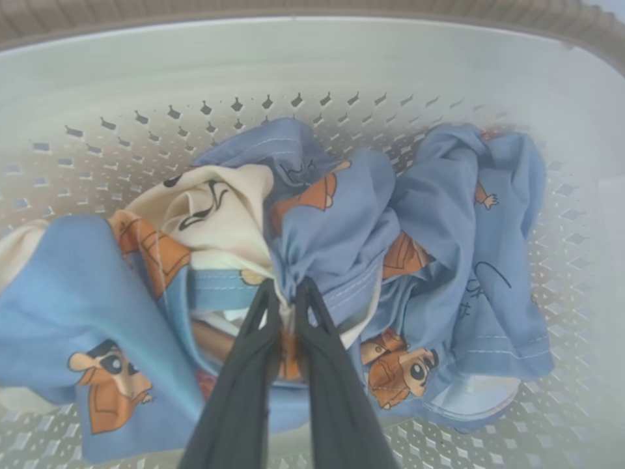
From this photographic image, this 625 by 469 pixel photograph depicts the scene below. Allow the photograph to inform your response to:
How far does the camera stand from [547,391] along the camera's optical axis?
17.4 centimetres

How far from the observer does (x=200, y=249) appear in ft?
0.380

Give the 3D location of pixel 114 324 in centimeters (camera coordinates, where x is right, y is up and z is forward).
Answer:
(-6.9, -3.1, 10.6)

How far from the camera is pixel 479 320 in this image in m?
0.157

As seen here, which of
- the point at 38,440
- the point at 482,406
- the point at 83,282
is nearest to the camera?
the point at 83,282

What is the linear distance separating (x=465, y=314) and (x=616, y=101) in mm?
107

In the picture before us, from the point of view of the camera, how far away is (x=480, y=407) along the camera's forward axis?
176 mm

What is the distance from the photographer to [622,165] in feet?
0.444

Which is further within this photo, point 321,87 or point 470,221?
point 470,221

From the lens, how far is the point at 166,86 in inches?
4.41

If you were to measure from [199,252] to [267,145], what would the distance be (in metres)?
0.059

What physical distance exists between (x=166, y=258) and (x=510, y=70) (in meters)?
0.153

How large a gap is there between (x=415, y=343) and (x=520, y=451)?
0.091m

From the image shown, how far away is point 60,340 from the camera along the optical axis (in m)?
0.111

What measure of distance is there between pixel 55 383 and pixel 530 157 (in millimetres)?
236

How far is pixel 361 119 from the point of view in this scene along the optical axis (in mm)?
159

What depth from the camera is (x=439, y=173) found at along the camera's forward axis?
0.538ft

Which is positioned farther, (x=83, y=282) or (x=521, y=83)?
(x=521, y=83)

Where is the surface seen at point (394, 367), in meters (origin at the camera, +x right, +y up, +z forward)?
(0.044, -0.072, 0.170)

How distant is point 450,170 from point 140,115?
0.463 ft

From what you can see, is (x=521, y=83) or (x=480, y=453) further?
(x=480, y=453)

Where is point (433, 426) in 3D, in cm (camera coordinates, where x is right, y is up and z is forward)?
(8.1, -12.8, 20.8)

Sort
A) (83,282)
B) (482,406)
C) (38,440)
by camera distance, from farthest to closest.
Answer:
(482,406) > (38,440) > (83,282)
